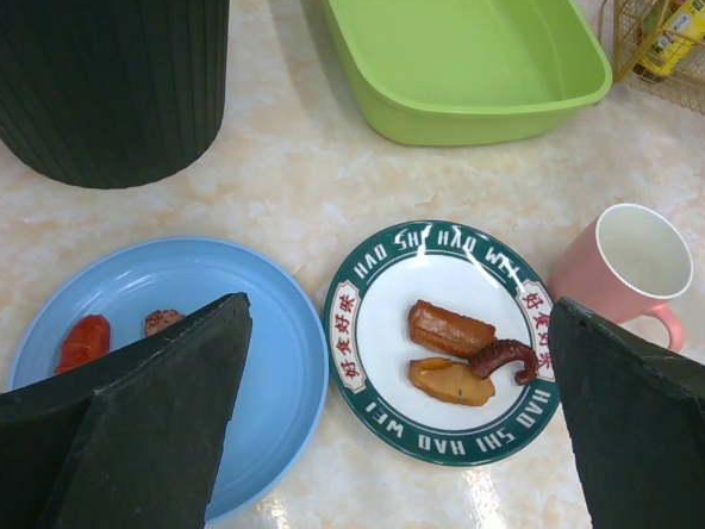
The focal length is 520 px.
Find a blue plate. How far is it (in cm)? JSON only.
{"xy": [166, 273], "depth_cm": 38.4}
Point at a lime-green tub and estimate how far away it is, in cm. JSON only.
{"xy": [472, 53], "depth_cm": 60.9}
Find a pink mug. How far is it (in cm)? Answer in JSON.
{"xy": [625, 249], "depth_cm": 43.0}
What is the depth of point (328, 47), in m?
0.560
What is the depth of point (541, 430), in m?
0.380
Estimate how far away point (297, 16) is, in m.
0.574
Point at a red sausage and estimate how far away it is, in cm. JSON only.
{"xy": [86, 343], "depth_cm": 33.3}
